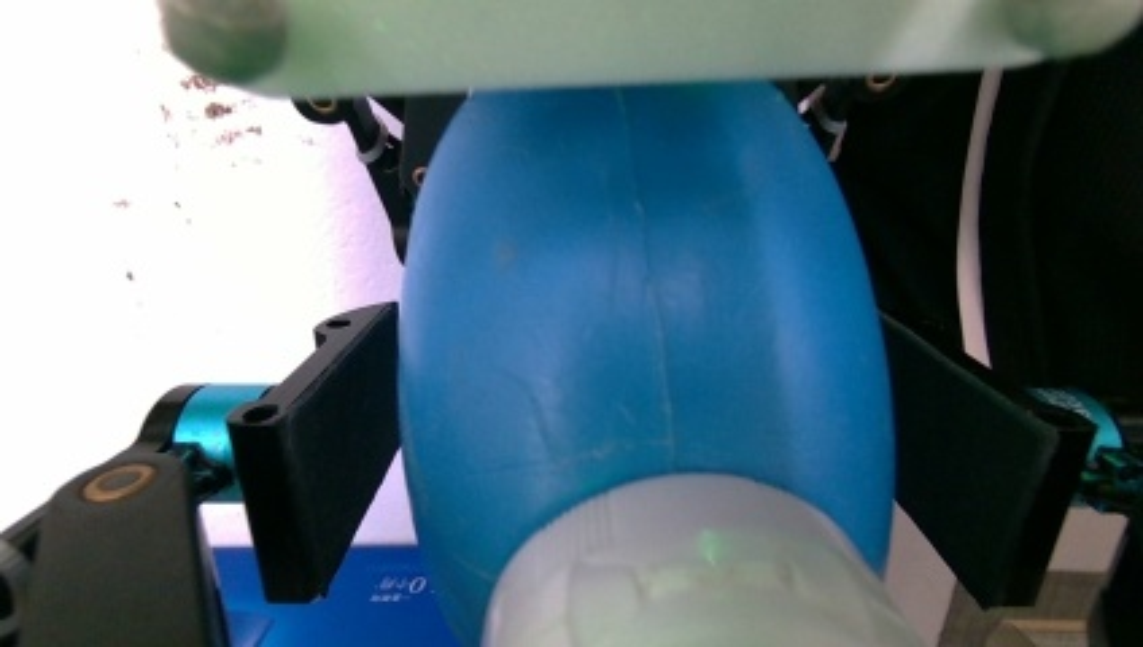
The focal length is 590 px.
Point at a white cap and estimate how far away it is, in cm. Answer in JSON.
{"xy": [696, 559], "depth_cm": 5.1}
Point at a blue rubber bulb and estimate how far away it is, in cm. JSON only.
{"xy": [640, 332], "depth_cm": 6.1}
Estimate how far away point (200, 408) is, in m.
0.08
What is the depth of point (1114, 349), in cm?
29.2
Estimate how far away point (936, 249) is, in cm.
35.7
